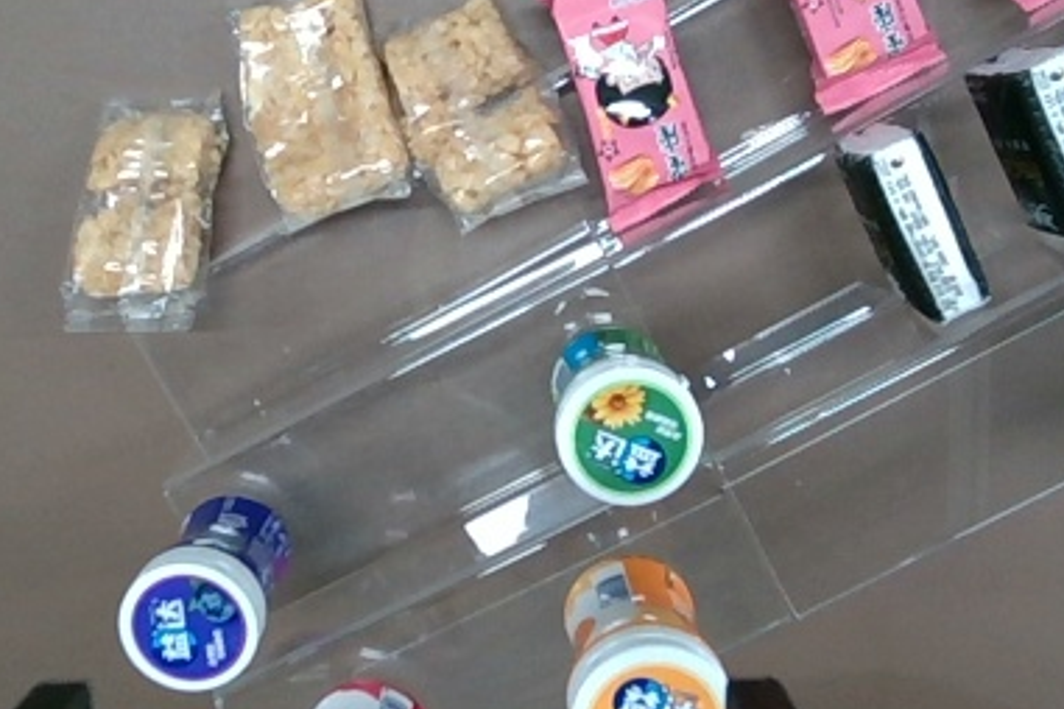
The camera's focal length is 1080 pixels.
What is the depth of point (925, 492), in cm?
57.5
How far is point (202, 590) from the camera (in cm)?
42.2
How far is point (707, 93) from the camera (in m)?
0.541
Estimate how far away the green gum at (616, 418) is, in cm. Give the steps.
Actual size: about 5.6 cm
Edges: (554, 418), (702, 418)
Apparent size = 702 - 554 = 148 px
Depth = focal length * actual size / apparent size = 1080 * 5.6 / 148 = 40.9 cm
